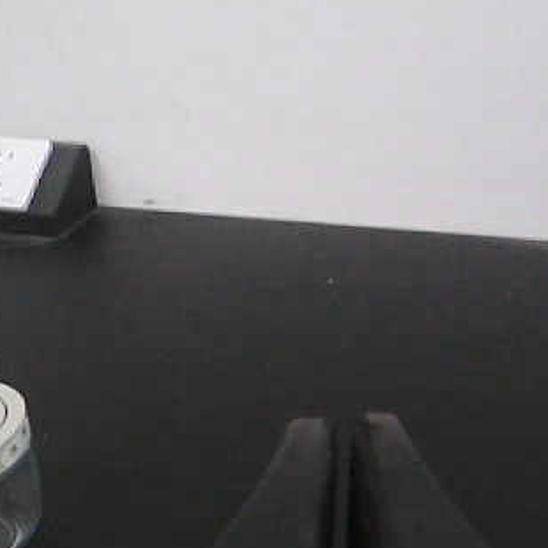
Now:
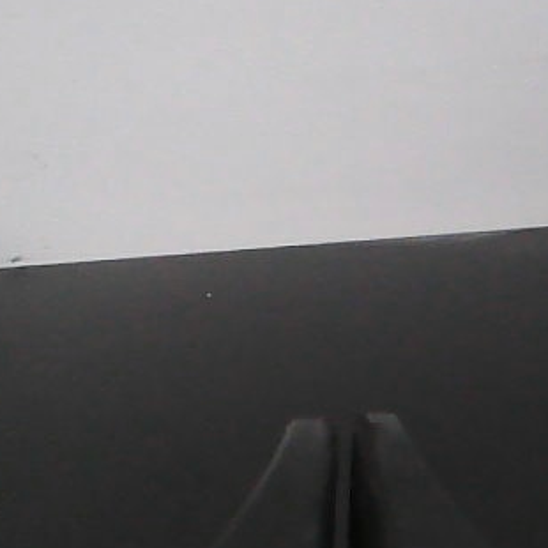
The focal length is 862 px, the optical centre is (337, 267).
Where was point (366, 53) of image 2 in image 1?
[525, 50]
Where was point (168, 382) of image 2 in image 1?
[286, 385]
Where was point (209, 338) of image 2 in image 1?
[327, 336]
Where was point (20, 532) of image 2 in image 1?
[144, 540]
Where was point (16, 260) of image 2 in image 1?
[150, 203]
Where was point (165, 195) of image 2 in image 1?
[297, 162]
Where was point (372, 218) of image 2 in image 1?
[500, 214]
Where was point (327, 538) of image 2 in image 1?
on the gripper
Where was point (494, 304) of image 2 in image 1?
out of view
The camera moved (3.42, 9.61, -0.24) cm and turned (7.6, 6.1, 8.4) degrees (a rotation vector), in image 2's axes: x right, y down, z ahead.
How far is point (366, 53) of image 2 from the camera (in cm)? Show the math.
Match in image 1: (525, 50)
Lens distortion: small
Without the rotation = (525, 50) rotated by (-7.6, -6.1, -8.4) degrees = (403, 153)
Shift in y = 153 - 53 = 100 px
Pixels from centre = 153 - 267 = -114 px
Depth = (focal length * move down - pixels from centre * move ahead) / shift = (862 * 9.61 - (-114) * (-0.24)) / 100 = (8283.82 - 27.36) / 100 = 8256.46 / 100 = 82.6 cm
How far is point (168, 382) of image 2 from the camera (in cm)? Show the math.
Match in image 1: (286, 385)
Lens distortion: small
Without the rotation = (286, 385) rotated by (-7.6, -6.1, -8.4) degrees = (218, 519)
Shift in y = 519 - 382 = 137 px
Pixels from centre = 519 - 267 = 252 px
Depth = (focal length * move down - pixels from centre * move ahead) / shift = (862 * 9.61 - 252 * (-0.24)) / 137 = (8283.82 - (-60.48)) / 137 = 8344.3 / 137 = 60.9 cm
